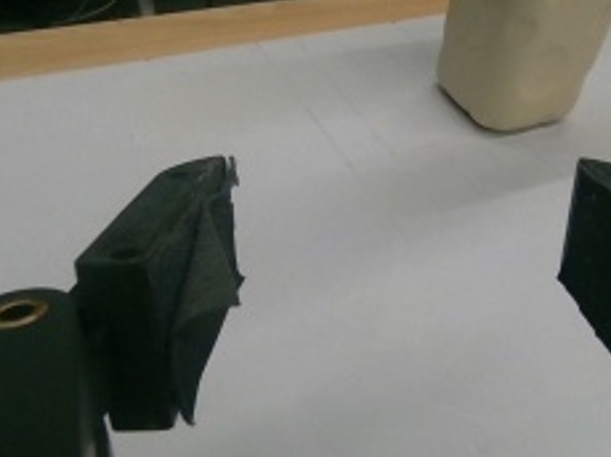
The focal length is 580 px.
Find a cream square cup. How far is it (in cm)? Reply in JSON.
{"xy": [529, 17], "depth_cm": 31.7}
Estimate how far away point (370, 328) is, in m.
0.266
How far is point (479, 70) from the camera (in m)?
0.359
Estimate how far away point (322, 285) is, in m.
0.280
